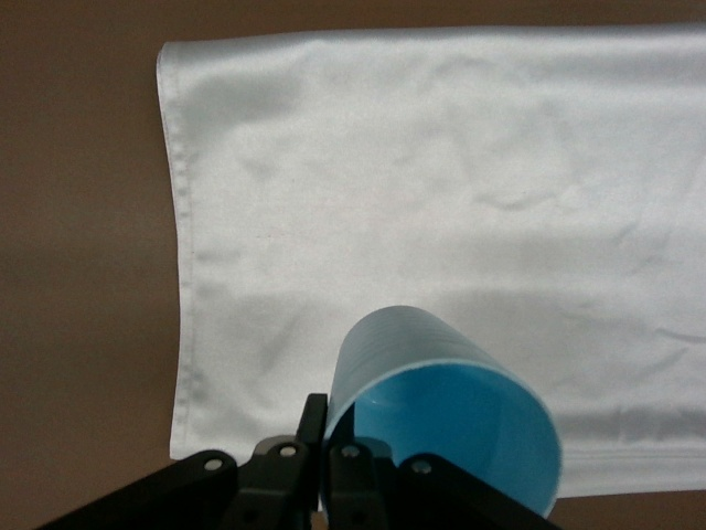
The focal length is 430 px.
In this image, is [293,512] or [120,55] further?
[120,55]

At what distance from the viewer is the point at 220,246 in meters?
0.323

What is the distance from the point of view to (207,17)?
0.319m

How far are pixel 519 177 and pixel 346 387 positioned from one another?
0.248 metres

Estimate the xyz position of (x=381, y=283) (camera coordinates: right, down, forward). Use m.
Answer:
(0.019, 0.010, 0.327)

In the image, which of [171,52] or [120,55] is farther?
[120,55]

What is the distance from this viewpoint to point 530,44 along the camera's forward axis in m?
0.314

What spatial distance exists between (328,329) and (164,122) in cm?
19.1

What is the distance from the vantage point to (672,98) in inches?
12.65

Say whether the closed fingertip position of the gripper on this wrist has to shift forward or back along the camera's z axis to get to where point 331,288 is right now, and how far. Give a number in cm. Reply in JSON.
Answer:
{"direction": "forward", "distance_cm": 16.2}

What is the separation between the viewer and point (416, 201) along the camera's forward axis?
324 millimetres

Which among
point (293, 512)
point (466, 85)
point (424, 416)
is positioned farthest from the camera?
point (466, 85)

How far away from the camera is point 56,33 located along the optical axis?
0.317 m

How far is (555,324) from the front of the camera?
0.331m

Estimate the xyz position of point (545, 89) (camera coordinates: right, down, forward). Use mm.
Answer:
(142, -135, 318)

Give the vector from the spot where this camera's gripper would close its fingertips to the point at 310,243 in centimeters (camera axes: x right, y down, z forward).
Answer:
(-2.4, -8.2, 16.0)

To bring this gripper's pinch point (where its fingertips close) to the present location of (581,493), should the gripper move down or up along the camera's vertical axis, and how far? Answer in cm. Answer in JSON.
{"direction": "down", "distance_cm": 11.5}

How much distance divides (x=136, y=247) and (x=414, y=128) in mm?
230

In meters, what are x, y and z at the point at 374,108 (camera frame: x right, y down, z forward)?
(0.013, -0.119, 0.317)

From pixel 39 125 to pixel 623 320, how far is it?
18.59 inches

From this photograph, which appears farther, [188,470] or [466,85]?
[466,85]

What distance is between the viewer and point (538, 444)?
0.147 meters

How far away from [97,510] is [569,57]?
14.75 inches

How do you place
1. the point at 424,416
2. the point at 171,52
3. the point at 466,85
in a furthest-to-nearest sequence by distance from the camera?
the point at 466,85 > the point at 171,52 > the point at 424,416

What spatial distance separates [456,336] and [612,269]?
0.221 m

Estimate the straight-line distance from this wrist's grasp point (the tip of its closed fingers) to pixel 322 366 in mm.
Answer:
164

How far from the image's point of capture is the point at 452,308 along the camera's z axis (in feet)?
1.078
